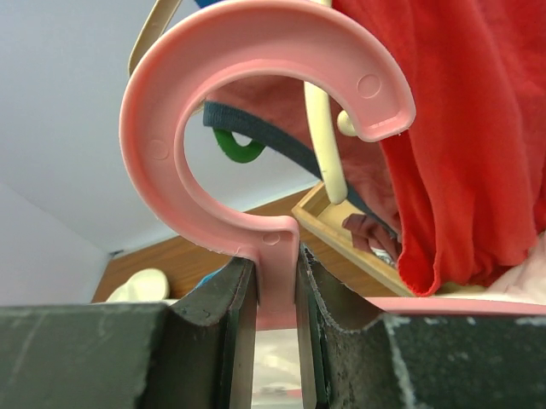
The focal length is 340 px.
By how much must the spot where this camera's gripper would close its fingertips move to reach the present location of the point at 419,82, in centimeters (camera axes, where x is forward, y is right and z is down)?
(3.3, 7.8, -8.8)

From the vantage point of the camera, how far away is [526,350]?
31 millimetres

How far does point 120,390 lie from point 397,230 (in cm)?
32.4

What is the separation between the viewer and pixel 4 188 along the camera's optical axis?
81.4 centimetres

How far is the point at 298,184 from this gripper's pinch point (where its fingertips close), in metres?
0.620

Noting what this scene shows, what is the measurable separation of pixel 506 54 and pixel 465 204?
0.115 m

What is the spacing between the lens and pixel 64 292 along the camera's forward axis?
2.839 ft

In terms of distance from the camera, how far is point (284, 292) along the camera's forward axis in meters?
0.126

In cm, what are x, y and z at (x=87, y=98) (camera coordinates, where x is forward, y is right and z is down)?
(64.8, -37.6, -21.8)

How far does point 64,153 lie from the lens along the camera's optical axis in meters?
0.746

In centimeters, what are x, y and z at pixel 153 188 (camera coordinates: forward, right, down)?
(9.5, -3.6, -0.6)

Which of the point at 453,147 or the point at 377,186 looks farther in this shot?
the point at 377,186

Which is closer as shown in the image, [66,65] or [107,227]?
[66,65]

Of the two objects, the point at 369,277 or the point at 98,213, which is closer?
the point at 369,277

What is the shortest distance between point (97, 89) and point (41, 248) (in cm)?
47.3

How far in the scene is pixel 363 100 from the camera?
84mm

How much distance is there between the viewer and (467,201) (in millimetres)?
258

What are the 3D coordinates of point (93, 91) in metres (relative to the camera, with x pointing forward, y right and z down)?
(0.637, -0.358, -0.227)

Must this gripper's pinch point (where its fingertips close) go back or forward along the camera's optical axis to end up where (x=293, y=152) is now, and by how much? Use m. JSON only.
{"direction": "forward", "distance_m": 0.103}

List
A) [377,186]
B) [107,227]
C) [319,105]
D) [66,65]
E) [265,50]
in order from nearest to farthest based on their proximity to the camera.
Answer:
[265,50], [319,105], [377,186], [66,65], [107,227]

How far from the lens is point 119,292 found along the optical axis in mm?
784

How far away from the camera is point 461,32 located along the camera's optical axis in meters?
0.171

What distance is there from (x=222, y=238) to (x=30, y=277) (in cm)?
92.0

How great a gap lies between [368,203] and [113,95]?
569 mm

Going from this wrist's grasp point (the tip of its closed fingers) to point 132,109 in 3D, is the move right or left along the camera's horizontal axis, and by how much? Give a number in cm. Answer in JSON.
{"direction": "left", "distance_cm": 3.4}

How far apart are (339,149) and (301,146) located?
0.132 feet

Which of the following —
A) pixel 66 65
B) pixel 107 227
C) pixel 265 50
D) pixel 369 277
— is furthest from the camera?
pixel 107 227
